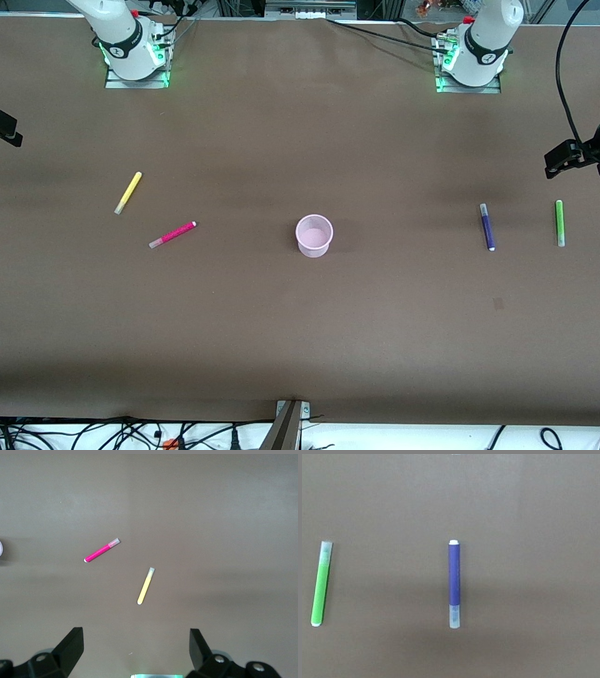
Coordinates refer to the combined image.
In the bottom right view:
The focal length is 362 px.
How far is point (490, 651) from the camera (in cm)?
55.7
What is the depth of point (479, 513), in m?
0.529
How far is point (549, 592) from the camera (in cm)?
54.1
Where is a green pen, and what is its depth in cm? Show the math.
Location: (322, 585)
Edges: (315, 626), (327, 541)
Apparent size = √((327 - 315)² + (626 - 541)²) = 86 px
Physical size ≈ 13.3 cm
Distance from the camera = focal length × physical size / apparent size = 362 × 13.3 / 86 = 56.0 cm
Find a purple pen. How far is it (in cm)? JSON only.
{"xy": [454, 585], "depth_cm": 53.6}
